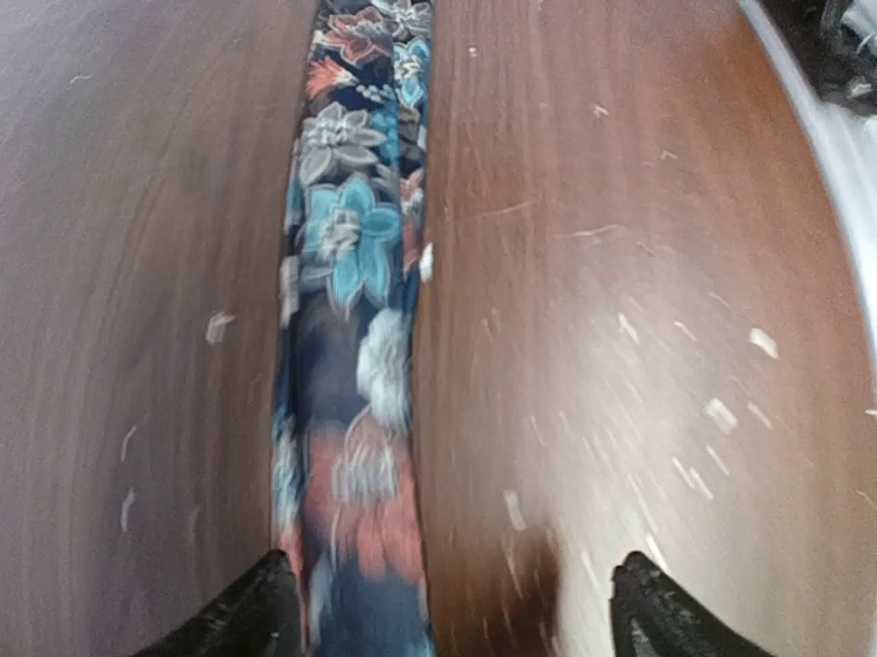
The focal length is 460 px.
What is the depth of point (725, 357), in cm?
13.4
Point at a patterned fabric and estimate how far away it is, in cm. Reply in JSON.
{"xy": [346, 505], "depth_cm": 11.7}
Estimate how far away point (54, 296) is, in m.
0.135
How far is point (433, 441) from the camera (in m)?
0.126
